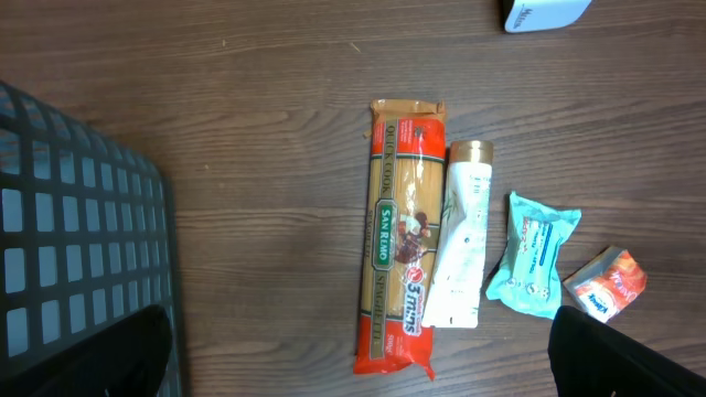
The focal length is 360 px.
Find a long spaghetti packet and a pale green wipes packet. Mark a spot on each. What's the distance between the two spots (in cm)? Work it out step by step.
Long spaghetti packet: at (403, 216), depth: about 40.1 cm
Pale green wipes packet: at (525, 285), depth: about 39.6 cm
Difference across the image: about 15.5 cm
Depth difference = 40.1 - 39.6 = 0.5 cm
Total distance = sqrt(difference across the image^2 + depth difference^2) = sqrt(15.5^2 + 0.5^2) = 15.5 cm
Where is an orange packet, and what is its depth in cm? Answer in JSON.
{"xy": [607, 285], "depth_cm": 38.5}
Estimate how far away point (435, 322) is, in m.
0.399
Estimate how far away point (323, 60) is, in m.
0.460
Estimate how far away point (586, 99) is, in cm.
43.7
